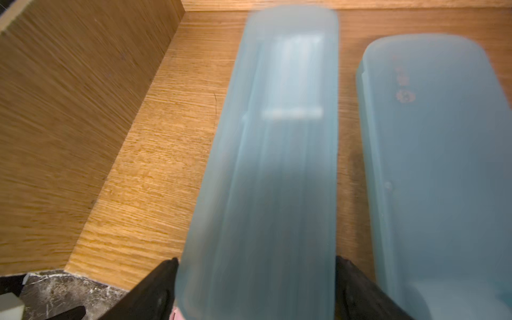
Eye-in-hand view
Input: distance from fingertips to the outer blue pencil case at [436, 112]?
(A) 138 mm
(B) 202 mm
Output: A
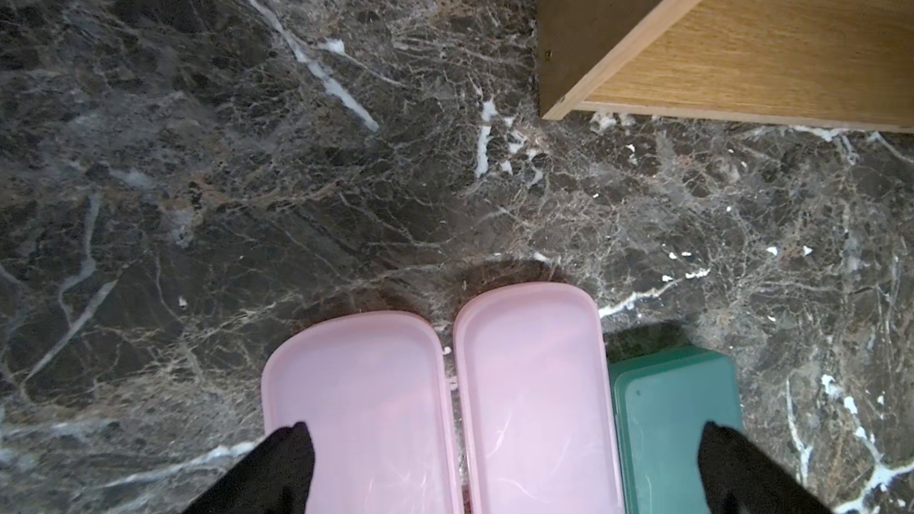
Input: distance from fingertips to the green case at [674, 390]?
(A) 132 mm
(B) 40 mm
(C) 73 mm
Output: A
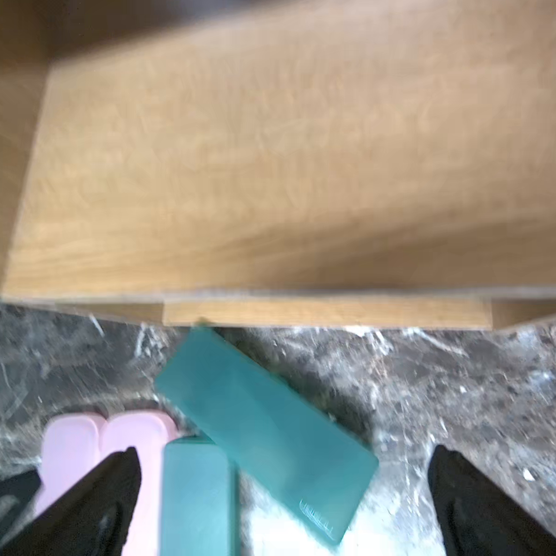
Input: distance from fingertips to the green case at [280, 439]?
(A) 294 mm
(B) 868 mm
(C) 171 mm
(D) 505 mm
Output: C
